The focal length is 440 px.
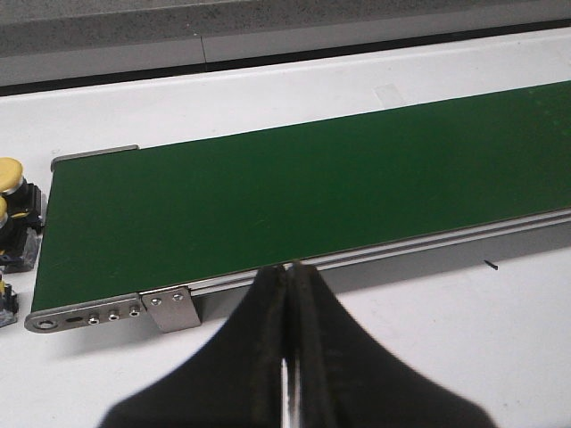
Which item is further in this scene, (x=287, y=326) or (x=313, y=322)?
(x=287, y=326)

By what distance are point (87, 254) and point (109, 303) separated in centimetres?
4.9

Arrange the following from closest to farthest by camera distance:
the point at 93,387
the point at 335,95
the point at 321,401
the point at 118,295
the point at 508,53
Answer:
1. the point at 321,401
2. the point at 118,295
3. the point at 93,387
4. the point at 335,95
5. the point at 508,53

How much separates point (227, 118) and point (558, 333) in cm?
39.9

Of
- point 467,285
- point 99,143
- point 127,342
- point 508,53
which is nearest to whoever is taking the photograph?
point 127,342

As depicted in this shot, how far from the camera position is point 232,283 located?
1.087 ft

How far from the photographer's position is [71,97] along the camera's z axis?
0.558m

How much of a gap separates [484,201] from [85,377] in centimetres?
35.0

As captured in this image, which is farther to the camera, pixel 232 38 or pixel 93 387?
pixel 232 38

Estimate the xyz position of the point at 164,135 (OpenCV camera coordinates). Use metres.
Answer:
(-0.143, -0.068, 0.515)

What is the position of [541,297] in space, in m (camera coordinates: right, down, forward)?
(0.221, 0.089, 0.382)

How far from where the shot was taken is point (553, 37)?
63.4cm

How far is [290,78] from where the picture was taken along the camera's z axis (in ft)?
1.909

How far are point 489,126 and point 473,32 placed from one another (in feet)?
0.917

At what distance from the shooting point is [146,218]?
1.176 ft

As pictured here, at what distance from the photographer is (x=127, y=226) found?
1.159 feet

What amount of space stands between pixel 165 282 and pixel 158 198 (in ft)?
0.267

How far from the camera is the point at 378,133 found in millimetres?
416

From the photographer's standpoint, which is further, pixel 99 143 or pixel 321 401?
pixel 99 143

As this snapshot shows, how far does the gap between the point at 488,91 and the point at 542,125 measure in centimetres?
16.4

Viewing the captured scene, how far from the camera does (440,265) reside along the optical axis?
0.405 metres

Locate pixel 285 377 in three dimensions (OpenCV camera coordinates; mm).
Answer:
(0, 52, 124)

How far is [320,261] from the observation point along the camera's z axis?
33.4cm
